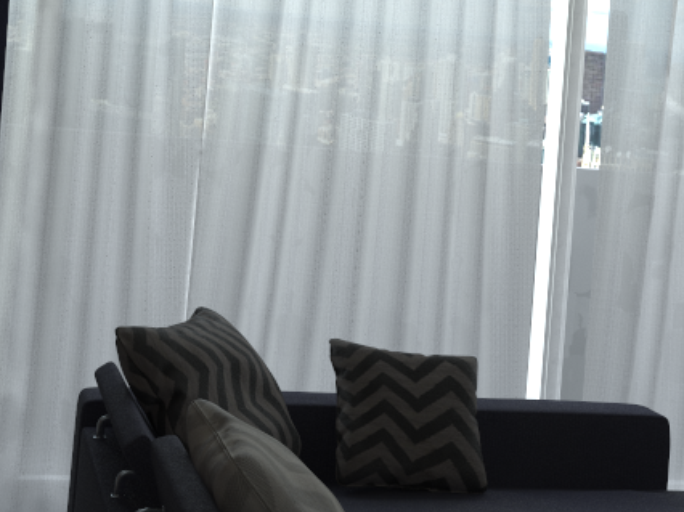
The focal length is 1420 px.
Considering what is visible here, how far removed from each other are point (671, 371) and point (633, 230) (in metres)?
0.49

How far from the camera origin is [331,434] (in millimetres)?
3841

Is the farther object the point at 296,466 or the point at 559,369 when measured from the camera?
the point at 559,369

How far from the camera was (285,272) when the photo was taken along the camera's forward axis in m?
4.47

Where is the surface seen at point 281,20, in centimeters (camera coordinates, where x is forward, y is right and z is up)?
(431, -19, 72)

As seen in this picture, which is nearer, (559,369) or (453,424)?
(453,424)

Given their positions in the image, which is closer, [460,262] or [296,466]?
[296,466]

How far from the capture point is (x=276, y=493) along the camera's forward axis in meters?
2.37

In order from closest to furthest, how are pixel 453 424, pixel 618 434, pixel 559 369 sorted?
pixel 453 424 → pixel 618 434 → pixel 559 369

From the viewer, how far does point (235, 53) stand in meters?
4.33

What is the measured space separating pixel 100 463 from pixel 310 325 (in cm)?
126

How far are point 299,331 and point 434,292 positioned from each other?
451 mm

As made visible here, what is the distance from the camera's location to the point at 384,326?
14.9ft

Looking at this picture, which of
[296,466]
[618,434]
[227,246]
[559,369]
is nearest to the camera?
[296,466]

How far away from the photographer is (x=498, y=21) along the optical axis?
4542 mm

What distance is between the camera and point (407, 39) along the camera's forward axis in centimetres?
445

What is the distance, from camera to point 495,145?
4.58m

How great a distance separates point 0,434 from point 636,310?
201cm

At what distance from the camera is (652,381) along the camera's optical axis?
4.70 m

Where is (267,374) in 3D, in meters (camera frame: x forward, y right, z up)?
(3.62, -0.19, -0.29)

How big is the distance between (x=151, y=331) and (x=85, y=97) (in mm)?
1200

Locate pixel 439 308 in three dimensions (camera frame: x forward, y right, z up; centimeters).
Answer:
(455, 31, -16)

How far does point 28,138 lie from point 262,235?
30.3 inches
